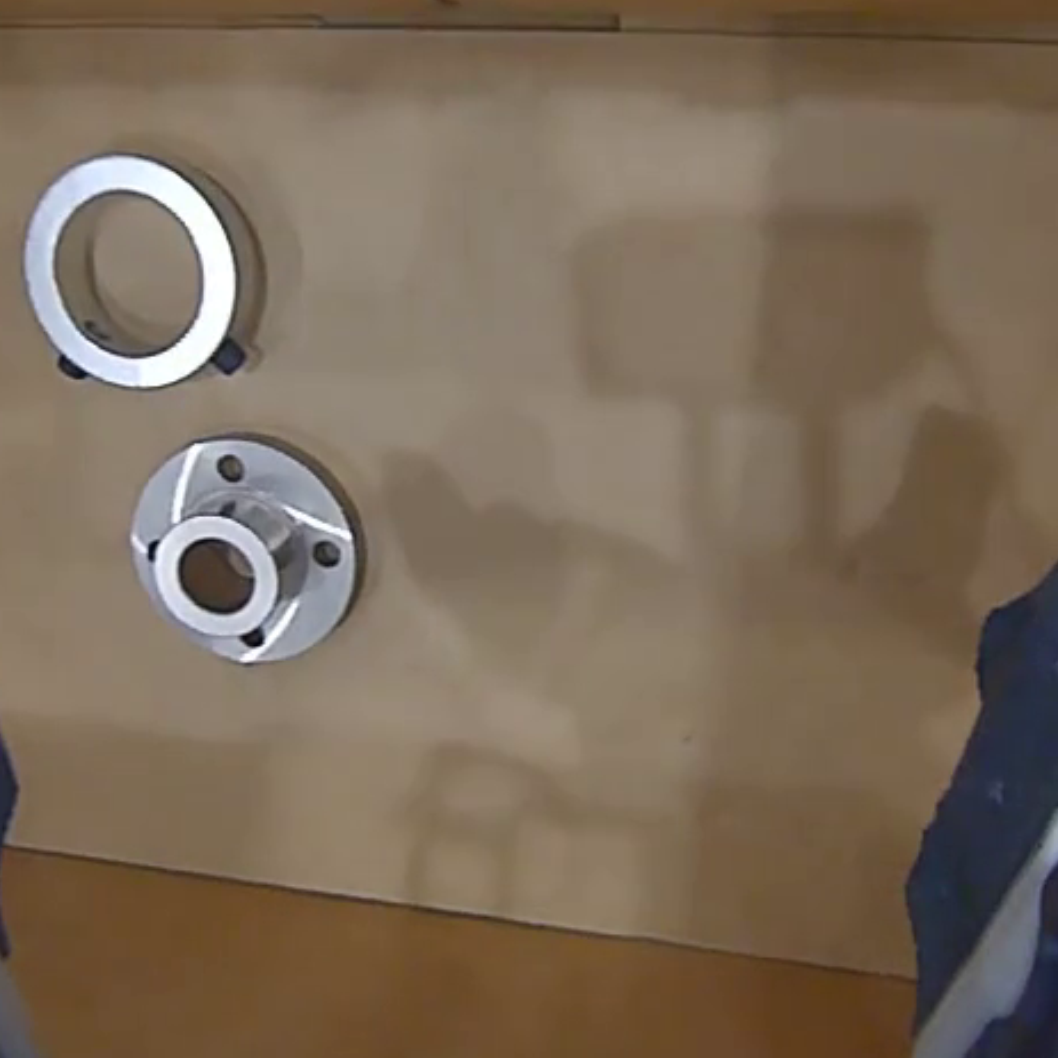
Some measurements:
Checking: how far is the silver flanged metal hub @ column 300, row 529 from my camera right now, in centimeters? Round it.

25 centimeters.

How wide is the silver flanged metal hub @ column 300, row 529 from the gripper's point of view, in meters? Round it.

0.06 meters.

